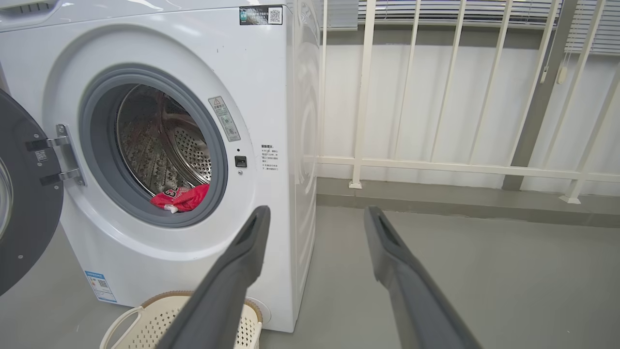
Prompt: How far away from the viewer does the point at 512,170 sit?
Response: It's roughly 122.3 cm from the lens.

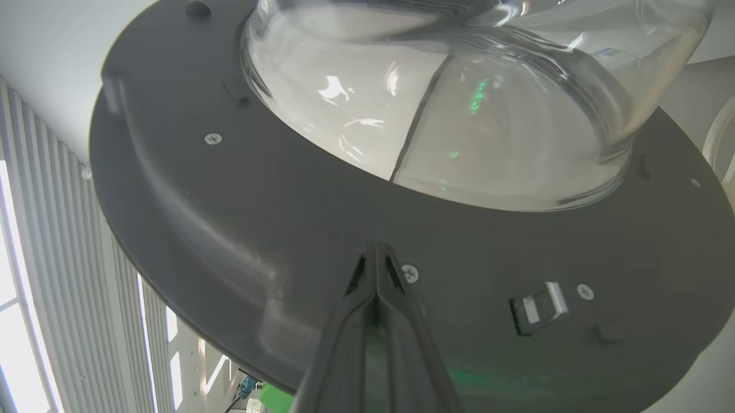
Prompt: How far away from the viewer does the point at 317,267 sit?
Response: It's roughly 10.9 cm from the lens.

